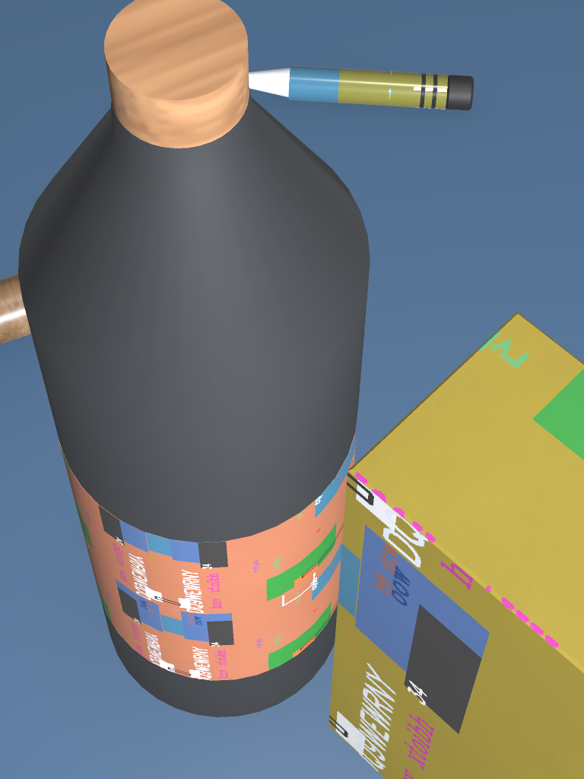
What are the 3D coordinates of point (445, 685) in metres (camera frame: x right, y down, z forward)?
(0.044, 0.084, 0.462)

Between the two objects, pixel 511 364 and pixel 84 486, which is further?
pixel 84 486

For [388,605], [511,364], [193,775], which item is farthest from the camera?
[193,775]

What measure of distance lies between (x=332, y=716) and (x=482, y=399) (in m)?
0.197

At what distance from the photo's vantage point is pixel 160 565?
0.475 meters

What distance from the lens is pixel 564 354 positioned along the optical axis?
0.424m

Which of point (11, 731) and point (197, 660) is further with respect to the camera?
point (11, 731)

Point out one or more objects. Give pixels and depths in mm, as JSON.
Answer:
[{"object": "marker", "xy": [366, 87], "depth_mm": 716}]

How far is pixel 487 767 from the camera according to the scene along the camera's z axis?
48.5cm

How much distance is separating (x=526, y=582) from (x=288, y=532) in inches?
3.67

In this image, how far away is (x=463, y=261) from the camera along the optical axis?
2.255 ft

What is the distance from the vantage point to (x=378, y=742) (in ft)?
1.817

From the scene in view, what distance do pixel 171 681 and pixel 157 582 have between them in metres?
0.090

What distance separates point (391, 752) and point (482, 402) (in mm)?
179

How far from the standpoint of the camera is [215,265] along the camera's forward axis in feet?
1.206

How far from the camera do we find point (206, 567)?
1.543ft

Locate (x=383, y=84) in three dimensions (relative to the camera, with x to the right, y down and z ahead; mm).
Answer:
(40, -134, 715)

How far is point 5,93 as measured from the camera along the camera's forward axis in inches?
28.75
